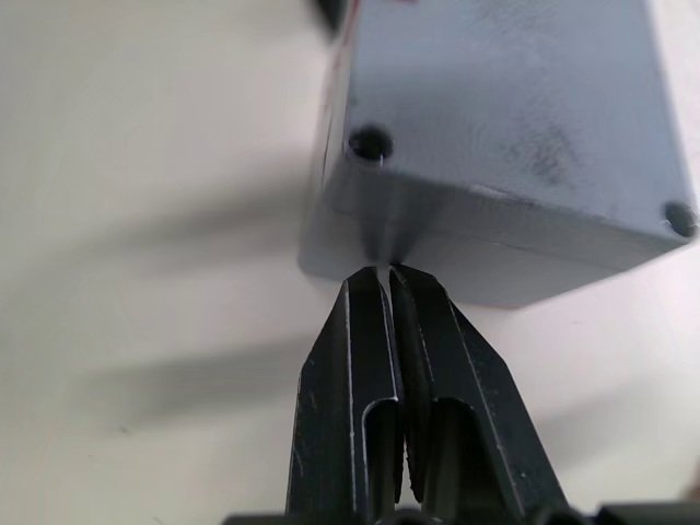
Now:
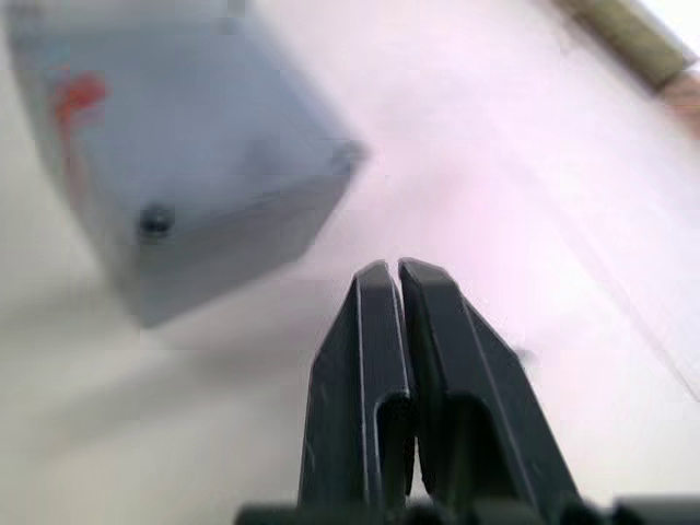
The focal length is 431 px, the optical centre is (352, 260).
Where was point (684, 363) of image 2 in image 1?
out of view
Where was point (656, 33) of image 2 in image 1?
out of view
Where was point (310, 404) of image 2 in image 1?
on the gripper
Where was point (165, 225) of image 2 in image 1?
moved
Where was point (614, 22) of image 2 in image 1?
out of view
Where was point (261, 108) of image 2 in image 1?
[608, 83]
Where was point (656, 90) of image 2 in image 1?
out of view
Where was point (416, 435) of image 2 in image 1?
on the gripper
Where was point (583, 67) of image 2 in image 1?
out of view
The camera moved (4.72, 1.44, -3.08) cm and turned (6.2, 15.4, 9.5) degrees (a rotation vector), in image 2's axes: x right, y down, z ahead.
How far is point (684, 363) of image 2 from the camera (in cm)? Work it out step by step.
Match in image 1: out of view, so can't triangulate
Estimated depth ≈ 23.1 cm
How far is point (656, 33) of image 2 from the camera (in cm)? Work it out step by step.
Match in image 1: out of view, so can't triangulate
Estimated depth ≈ 42.8 cm
